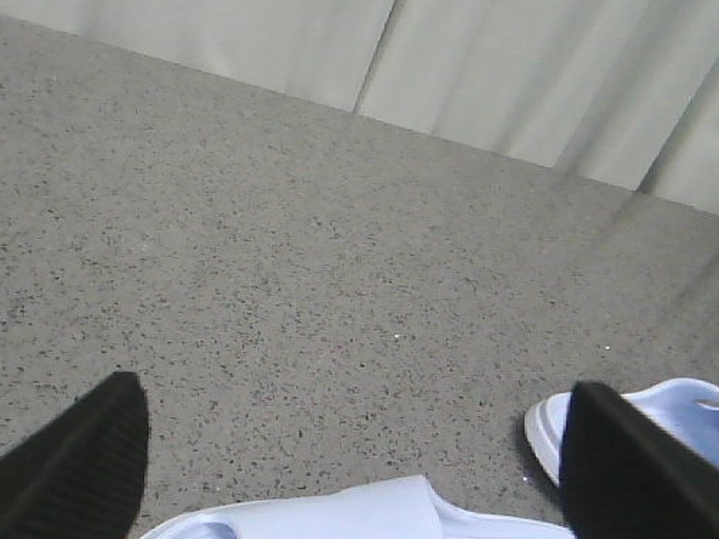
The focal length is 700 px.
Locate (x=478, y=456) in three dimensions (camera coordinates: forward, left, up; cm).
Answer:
(39.8, -6.6, -10.3)

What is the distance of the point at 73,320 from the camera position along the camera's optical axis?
0.36 m

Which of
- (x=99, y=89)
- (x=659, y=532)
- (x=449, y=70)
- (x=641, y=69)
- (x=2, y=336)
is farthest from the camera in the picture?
(x=641, y=69)

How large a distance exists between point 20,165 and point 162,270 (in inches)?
4.58

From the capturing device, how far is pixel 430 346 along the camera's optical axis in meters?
0.46

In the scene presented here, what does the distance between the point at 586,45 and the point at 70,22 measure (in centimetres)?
48.6

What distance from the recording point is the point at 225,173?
520 millimetres

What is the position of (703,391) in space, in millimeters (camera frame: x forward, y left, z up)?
(457, -219, -77)

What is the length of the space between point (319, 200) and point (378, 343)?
0.490ft

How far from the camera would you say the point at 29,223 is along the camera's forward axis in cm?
39.9

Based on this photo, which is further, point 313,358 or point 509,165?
point 509,165

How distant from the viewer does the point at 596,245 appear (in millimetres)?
684

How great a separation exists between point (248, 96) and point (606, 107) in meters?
0.41

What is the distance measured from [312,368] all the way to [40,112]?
10.51 inches

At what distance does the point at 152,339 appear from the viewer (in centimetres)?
37.0

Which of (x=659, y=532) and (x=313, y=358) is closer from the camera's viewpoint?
(x=659, y=532)

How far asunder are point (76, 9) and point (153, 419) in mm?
390

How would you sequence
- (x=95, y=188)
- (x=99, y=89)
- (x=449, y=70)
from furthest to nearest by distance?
(x=449, y=70) > (x=99, y=89) > (x=95, y=188)

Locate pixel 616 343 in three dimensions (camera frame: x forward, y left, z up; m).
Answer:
(0.555, -0.200, -0.057)

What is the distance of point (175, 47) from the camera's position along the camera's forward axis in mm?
605

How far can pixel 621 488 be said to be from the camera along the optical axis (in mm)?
96

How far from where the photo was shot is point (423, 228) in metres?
0.57
